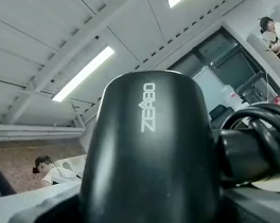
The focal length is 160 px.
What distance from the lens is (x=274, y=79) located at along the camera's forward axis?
9.639 feet

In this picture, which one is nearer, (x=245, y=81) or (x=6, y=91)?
(x=6, y=91)

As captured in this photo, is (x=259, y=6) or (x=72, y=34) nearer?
(x=72, y=34)

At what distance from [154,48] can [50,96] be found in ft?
7.847

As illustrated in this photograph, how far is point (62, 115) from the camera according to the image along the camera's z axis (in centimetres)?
361.8

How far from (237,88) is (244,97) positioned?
0.889 ft

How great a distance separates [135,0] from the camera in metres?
1.862

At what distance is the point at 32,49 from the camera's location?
1861 mm

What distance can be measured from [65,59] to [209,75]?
3118 mm

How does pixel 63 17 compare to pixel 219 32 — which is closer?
pixel 63 17

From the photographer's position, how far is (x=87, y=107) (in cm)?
398.8

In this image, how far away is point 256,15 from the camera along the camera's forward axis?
3011mm

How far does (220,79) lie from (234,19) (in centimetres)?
157.9

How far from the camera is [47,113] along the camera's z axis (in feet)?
10.498

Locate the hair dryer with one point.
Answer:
(145,189)

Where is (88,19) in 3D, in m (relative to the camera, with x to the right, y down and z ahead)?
(-0.723, -1.268, 1.984)

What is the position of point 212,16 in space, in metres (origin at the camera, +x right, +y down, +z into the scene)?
(1.741, -2.307, 3.295)

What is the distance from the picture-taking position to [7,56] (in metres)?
1.709
